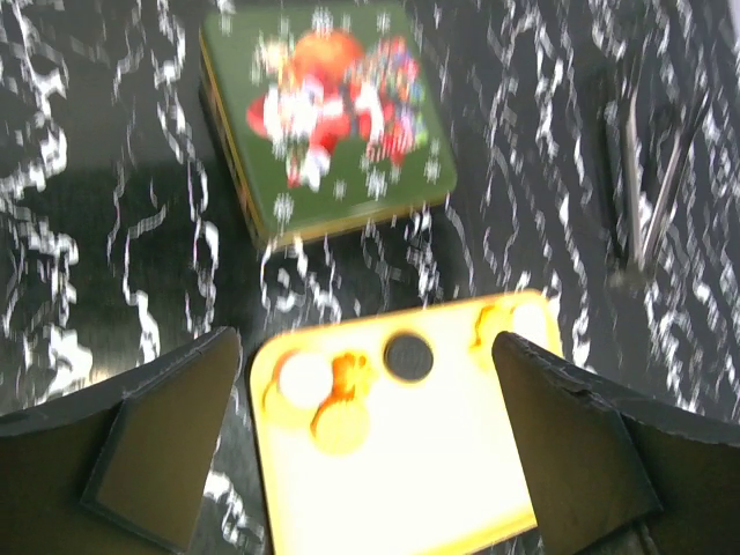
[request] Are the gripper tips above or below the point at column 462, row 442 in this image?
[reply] Above
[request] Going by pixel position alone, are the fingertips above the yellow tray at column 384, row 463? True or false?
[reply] True
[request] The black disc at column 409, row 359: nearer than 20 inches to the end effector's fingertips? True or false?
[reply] True
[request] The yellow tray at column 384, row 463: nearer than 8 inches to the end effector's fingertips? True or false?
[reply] False
